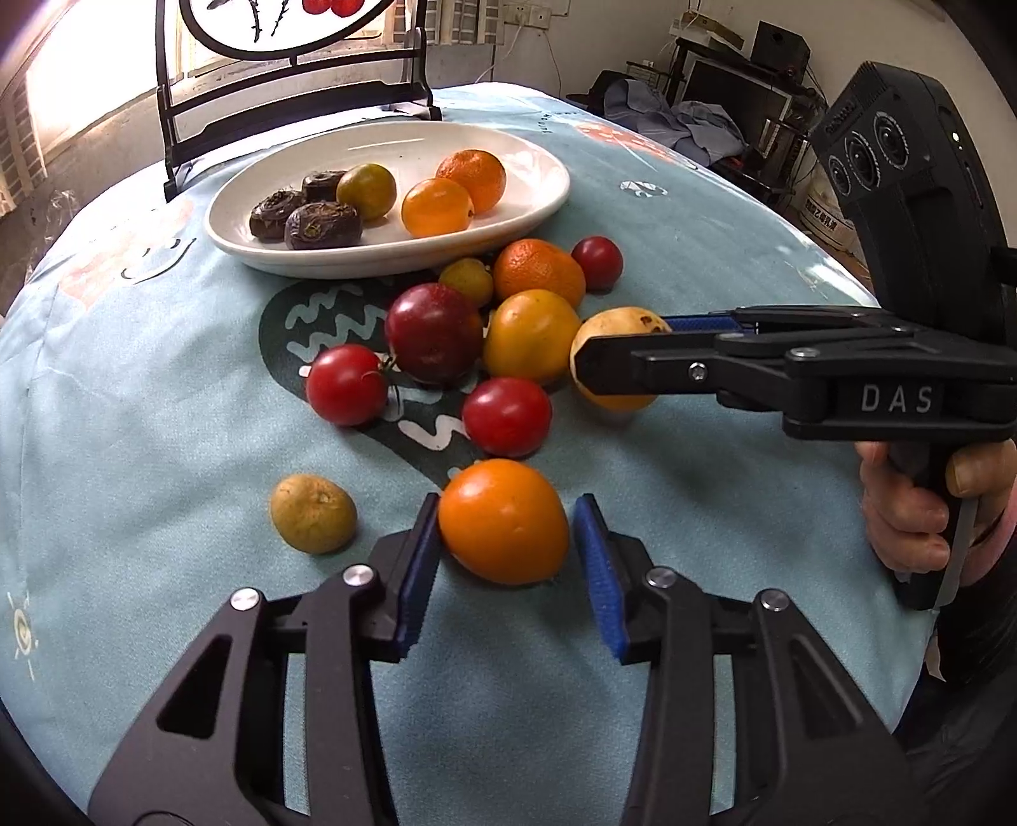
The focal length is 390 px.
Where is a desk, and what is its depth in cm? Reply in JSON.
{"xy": [731, 222], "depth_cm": 30.0}
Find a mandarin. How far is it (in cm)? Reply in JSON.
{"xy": [536, 270], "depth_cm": 16.4}
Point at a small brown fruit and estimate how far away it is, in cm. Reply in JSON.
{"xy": [311, 514], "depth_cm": 9.9}
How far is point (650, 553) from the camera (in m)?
0.124
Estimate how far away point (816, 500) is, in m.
0.137
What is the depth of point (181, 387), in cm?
13.5
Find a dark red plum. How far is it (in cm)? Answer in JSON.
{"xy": [433, 333], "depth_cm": 13.8}
